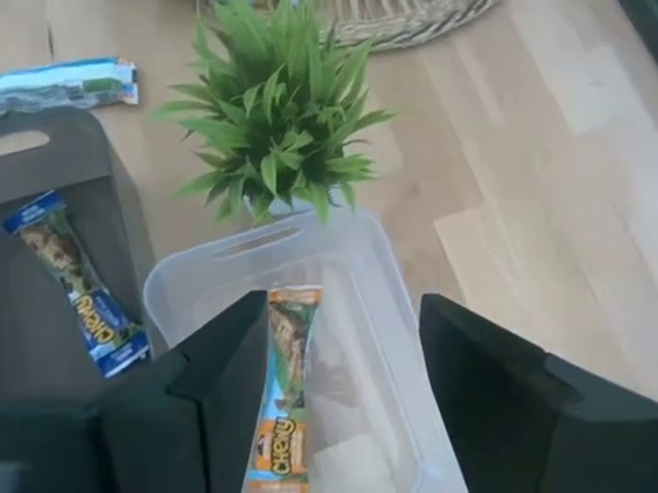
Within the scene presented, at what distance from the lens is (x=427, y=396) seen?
0.31 metres

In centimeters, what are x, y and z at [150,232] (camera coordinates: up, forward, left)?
(1.1, 31.3, 13.1)

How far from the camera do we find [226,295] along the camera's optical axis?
307mm

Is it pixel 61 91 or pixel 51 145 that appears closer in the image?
pixel 51 145

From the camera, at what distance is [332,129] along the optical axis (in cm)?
21.8

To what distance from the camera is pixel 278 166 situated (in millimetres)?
216

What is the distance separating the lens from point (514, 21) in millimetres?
394

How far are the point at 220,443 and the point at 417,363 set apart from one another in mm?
264

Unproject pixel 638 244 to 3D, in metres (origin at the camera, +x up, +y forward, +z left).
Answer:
(0.002, 0.351, -0.236)

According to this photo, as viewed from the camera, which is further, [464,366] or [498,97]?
[498,97]

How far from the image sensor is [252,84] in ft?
0.68

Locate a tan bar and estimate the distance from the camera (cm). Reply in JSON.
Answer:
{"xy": [284, 384], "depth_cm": 27.4}

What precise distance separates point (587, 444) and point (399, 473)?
0.889 feet

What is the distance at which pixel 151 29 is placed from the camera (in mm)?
356

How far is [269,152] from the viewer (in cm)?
21.8

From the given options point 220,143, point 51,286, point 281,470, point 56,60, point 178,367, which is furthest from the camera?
point 56,60

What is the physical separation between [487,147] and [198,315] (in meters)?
0.26

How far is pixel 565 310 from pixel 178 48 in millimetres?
363

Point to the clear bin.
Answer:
(377,296)
